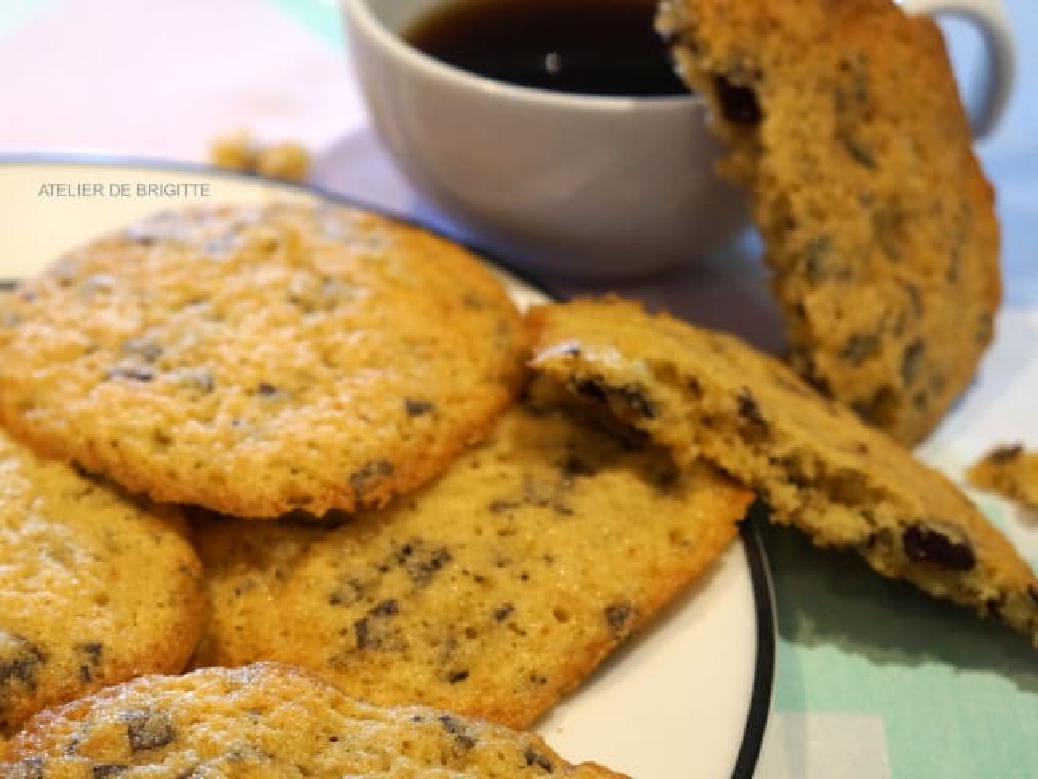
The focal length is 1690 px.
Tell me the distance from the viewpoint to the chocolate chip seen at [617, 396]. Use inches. 8.7 in
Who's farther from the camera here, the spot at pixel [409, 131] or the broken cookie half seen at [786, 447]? the spot at pixel [409, 131]
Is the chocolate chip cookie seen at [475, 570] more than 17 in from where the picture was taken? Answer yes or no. no
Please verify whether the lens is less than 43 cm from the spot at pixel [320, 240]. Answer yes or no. yes
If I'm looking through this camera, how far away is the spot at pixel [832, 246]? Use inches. 9.6 in
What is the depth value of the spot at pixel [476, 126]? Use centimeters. 26.2 cm
